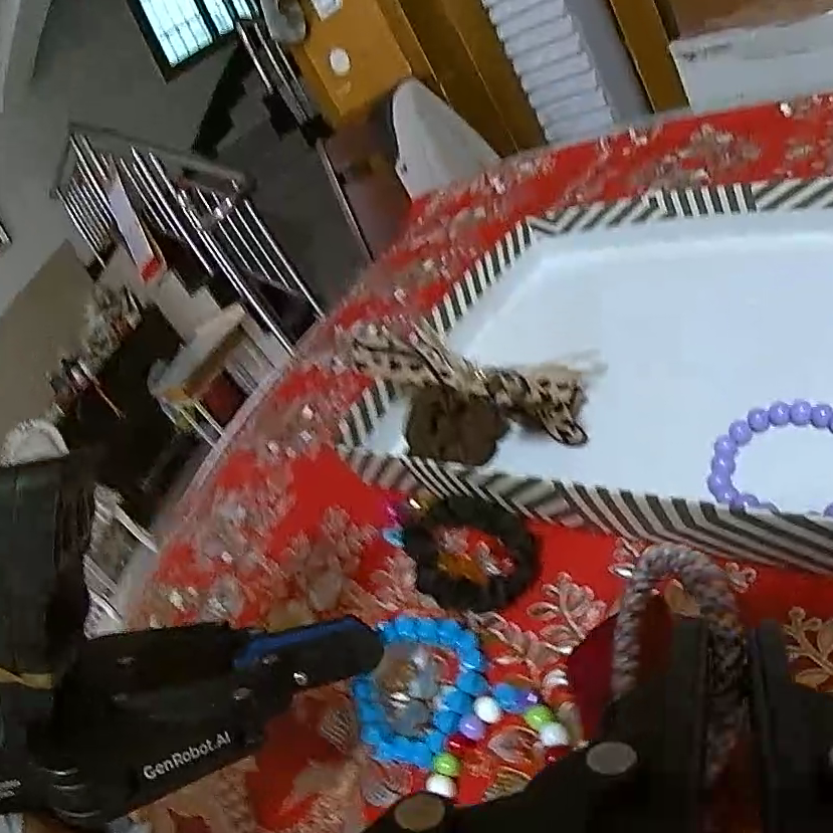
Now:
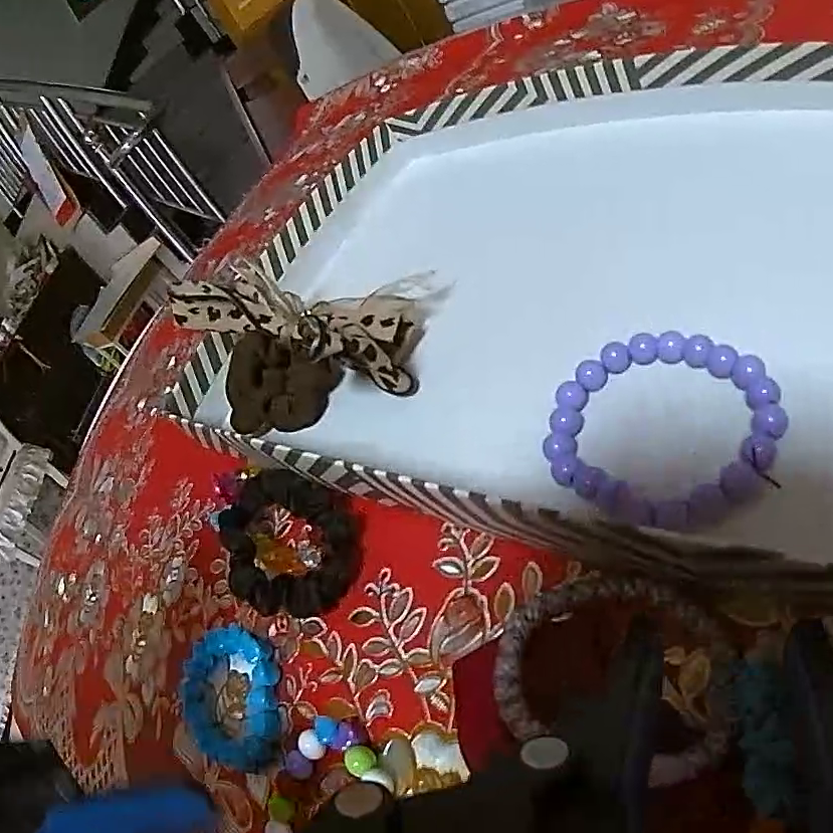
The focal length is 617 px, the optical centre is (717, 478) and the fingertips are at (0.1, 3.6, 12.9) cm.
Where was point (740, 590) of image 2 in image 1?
out of view
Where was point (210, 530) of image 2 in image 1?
[382, 545]
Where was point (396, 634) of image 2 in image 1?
[575, 622]
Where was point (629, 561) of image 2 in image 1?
[787, 551]
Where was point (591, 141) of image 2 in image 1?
[712, 252]
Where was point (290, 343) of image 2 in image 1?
[469, 397]
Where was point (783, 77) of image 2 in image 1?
out of view
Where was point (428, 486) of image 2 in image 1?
[634, 496]
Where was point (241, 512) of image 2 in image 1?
[420, 530]
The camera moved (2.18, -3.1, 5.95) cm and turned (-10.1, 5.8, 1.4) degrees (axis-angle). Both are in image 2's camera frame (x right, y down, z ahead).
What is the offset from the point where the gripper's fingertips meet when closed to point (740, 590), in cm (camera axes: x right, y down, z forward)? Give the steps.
In image 1: out of view, so can't triangulate
Depth ≈ 14.1 cm
Right of the camera = (x − centre x) × depth ÷ focal length = (740 − 717) × 14.1 ÷ 617 = 0.5 cm
Down from the camera = (y − centre y) × depth ÷ focal length = (590 − 478) × 14.1 ÷ 617 = 2.6 cm
Offset = (right, down, depth) − fingertips = (0.5, 2.6, 14.1) − (0.1, 3.6, 12.9) = (0.4, -1.0, 1.2) cm
Between the fingers? maybe
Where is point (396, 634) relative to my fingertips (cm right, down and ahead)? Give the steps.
In image 1: (575, 622)
Lens distortion: too large to triangulate
Depth ≈ 16.5 cm
Right of the camera ≈ -9.8 cm
Down from the camera ≈ 4.7 cm
Offset = (right, down, depth) − fingertips = (-9.8, 4.7, 16.5) − (0.1, 3.6, 12.9) = (-9.9, 1.1, 3.6) cm
Between the fingers? no
